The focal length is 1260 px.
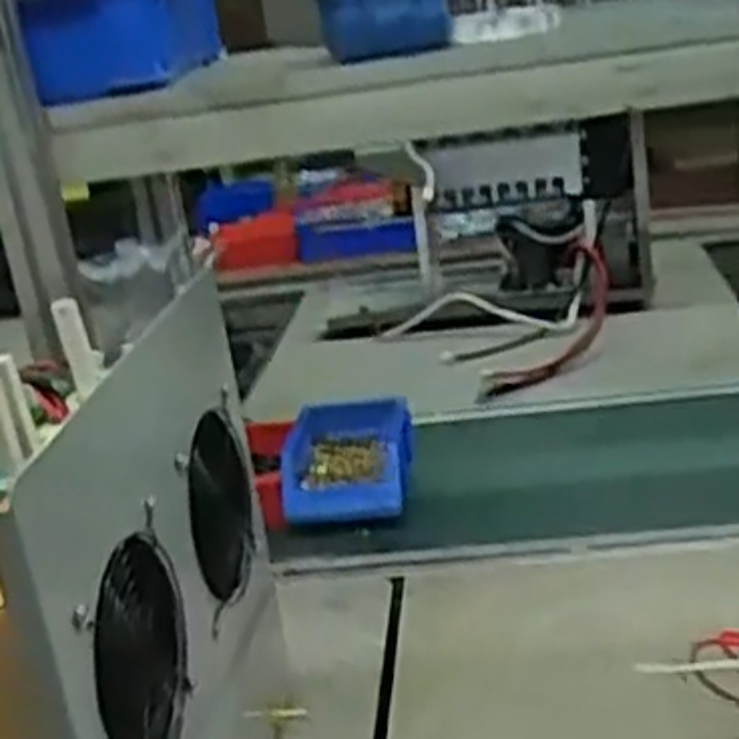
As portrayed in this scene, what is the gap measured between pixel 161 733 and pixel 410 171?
1.119 m

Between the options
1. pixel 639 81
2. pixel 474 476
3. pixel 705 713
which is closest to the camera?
pixel 705 713

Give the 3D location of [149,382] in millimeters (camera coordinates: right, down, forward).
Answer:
(-133, 8, 762)

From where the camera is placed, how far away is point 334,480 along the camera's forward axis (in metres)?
1.122

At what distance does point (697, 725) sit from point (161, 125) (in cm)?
56.1

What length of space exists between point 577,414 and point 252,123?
52.3 cm

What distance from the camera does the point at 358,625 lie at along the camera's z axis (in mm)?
948

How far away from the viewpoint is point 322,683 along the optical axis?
0.863 meters

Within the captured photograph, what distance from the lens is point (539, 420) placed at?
1316mm

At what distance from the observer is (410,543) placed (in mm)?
1074

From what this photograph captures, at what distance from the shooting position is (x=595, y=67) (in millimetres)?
898

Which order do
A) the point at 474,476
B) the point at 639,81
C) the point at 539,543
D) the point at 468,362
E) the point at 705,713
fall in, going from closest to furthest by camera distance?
the point at 705,713 → the point at 639,81 → the point at 539,543 → the point at 474,476 → the point at 468,362

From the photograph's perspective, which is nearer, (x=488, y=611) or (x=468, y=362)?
(x=488, y=611)

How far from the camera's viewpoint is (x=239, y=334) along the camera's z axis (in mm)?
2043

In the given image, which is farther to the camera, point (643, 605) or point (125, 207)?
point (125, 207)

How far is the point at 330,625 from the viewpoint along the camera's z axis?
0.953 m

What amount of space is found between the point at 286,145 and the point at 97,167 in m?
0.148

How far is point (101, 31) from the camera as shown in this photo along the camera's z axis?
984mm

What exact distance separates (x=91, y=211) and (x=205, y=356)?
0.528 metres

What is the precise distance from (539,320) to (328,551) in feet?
1.966

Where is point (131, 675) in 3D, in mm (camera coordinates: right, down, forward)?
(-108, 139, 566)

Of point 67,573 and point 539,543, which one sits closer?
point 67,573

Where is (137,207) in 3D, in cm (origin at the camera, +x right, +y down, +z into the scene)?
(-22.6, -15.7, 123.4)
